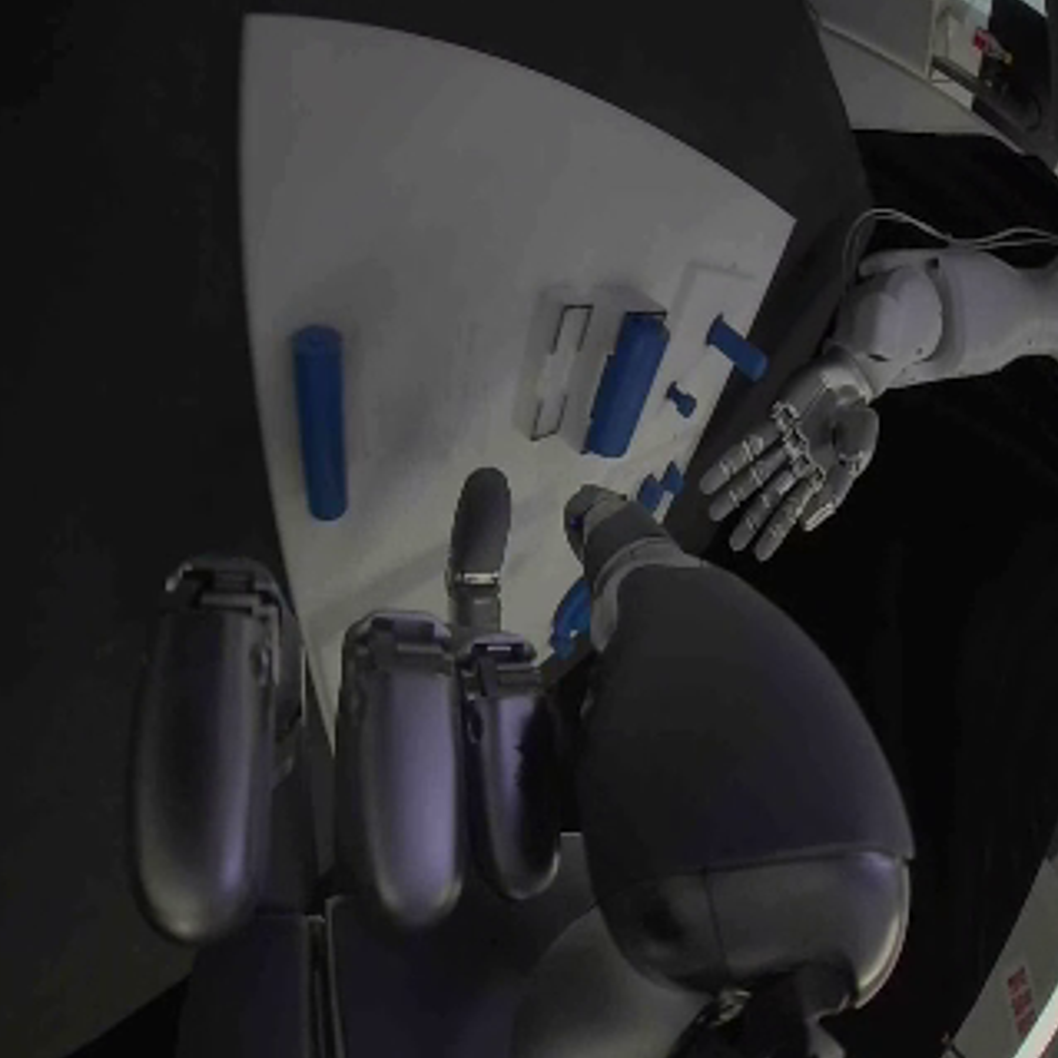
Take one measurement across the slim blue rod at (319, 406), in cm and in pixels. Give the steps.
True span ~ 4.6 cm
Endpoints: (317, 326), (322, 518)
Apparent span = sqrt((322 - 317)**2 + (518 - 326)**2) = 192 px
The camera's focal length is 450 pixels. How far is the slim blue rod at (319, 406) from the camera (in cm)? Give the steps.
Depth = focal length * true span / apparent span = 450 * 4.6 / 192 = 10.8 cm
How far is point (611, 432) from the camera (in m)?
0.21
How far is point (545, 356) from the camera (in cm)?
18.0
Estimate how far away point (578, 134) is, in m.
0.12
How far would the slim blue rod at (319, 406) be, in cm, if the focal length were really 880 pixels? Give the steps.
Depth = focal length * true span / apparent span = 880 * 4.6 / 192 = 21.1 cm
